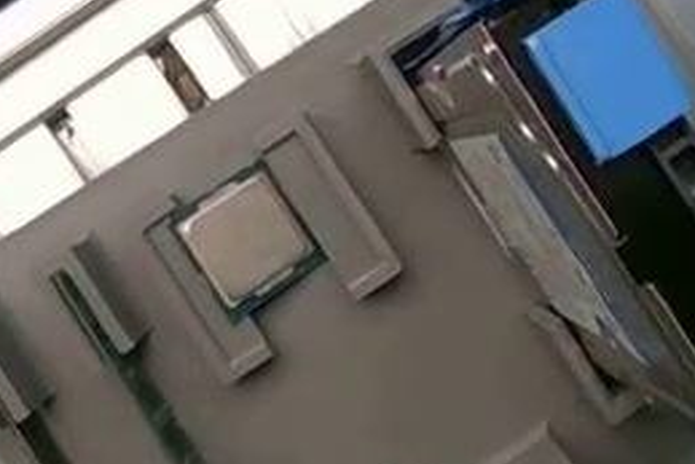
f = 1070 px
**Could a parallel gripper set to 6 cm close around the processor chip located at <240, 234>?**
yes

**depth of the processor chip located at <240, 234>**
32.3 cm

